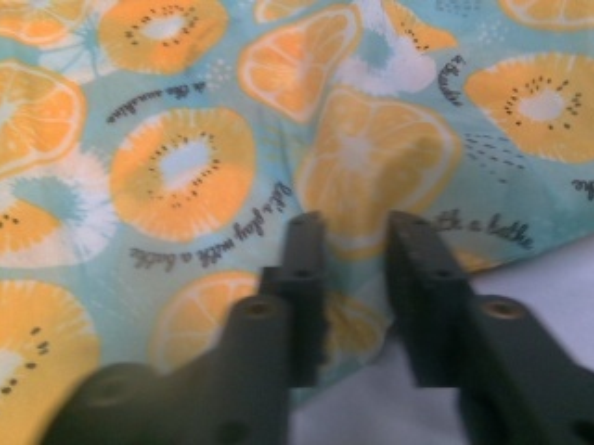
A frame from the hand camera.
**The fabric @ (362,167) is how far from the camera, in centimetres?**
Approximately 9.6 centimetres.

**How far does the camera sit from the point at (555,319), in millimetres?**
Approximately 92 millimetres.

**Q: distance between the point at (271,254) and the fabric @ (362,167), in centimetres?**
Approximately 3.0 centimetres.

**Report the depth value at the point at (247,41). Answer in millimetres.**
Approximately 142 millimetres.

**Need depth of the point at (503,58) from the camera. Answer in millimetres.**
Approximately 115 millimetres.

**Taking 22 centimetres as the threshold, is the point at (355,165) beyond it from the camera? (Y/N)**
N.

